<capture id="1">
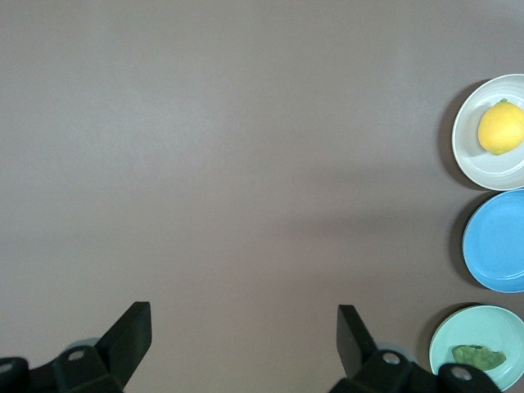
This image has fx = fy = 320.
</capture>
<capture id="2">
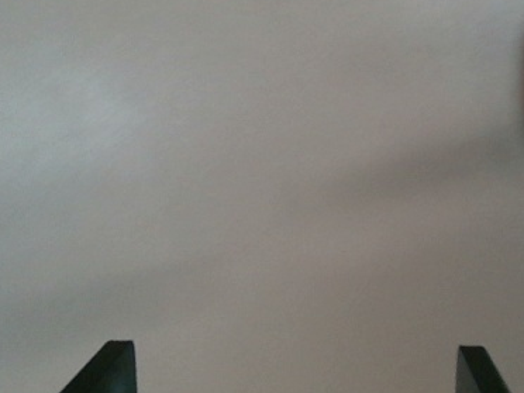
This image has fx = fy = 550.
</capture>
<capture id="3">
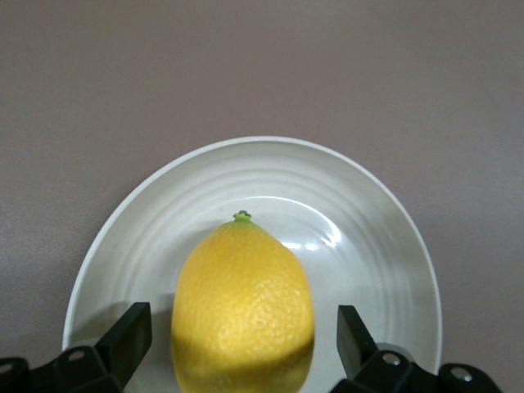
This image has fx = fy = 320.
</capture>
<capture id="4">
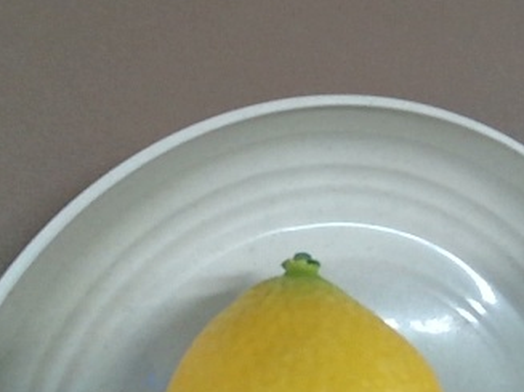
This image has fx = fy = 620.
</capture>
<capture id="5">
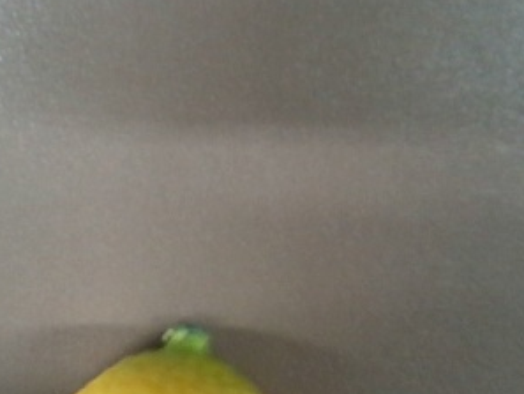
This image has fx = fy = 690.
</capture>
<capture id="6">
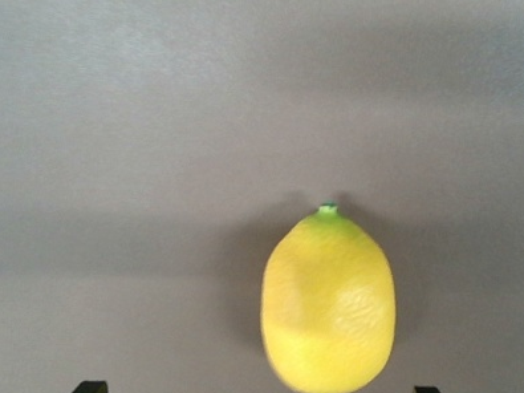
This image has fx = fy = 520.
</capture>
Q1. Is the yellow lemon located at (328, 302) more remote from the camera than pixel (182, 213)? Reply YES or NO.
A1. NO

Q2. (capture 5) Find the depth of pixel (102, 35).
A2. The camera is 5.2 inches from pixel (102, 35).

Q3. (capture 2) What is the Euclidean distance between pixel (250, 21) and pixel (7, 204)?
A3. About 8.1 inches apart.

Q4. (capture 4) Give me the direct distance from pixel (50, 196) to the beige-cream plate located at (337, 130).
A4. Roughly 3.0 inches.

